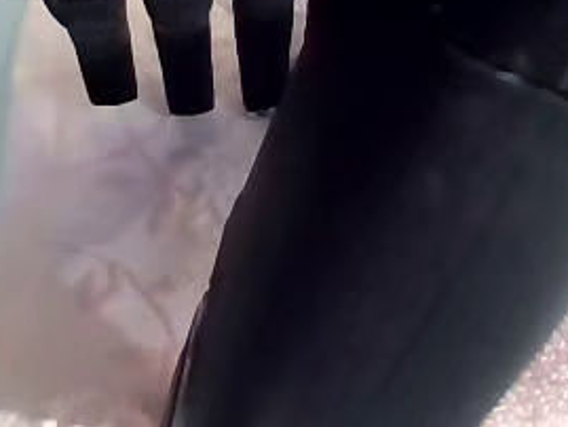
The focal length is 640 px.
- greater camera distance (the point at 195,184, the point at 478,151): the point at 195,184
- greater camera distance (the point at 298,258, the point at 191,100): the point at 191,100
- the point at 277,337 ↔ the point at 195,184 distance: 9.6 centimeters
